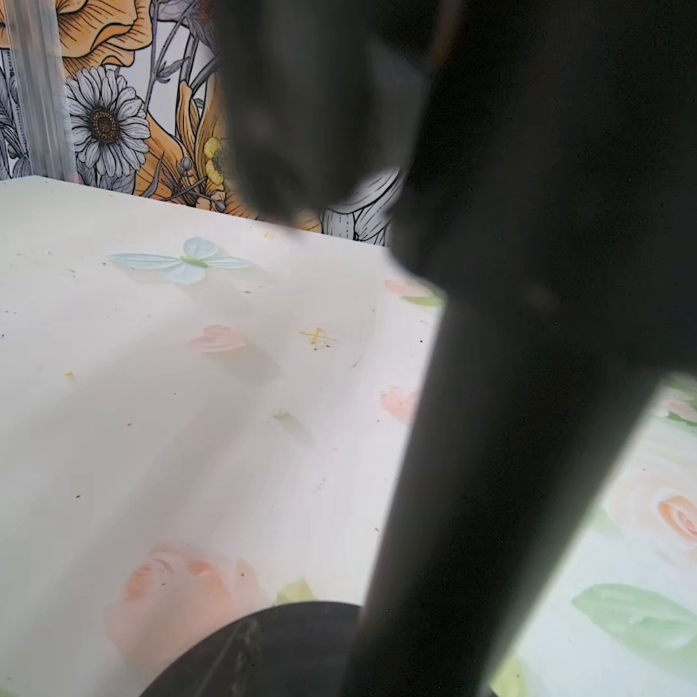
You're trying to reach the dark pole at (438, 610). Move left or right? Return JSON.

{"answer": "right"}

